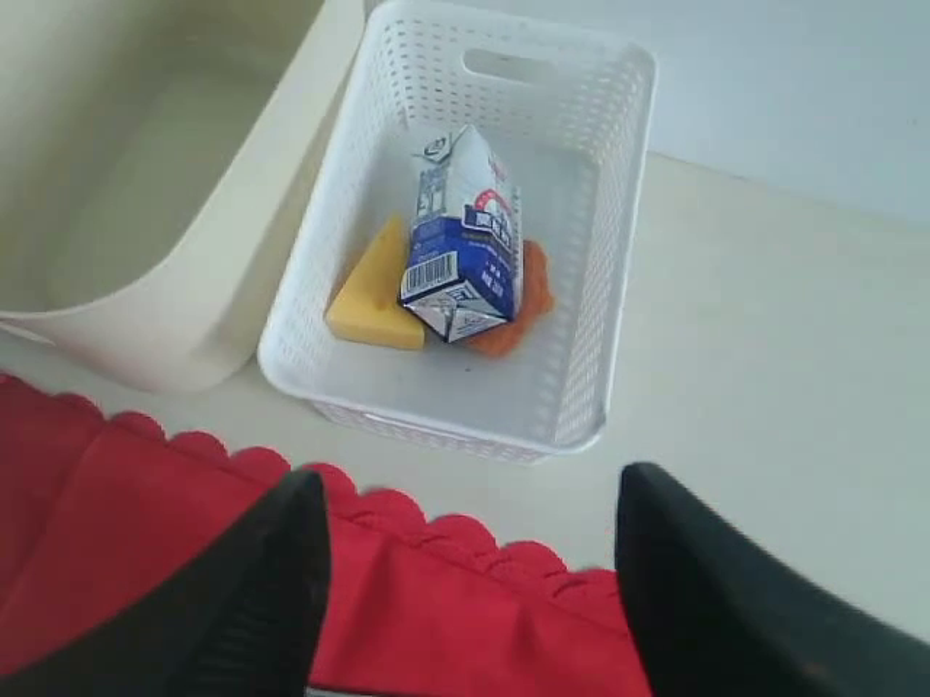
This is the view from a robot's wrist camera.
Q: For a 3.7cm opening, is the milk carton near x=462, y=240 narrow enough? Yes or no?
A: no
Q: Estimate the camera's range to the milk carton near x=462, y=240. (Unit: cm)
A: Depth: 34.3cm.
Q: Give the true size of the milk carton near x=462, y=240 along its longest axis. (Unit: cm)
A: Around 11.3cm long.
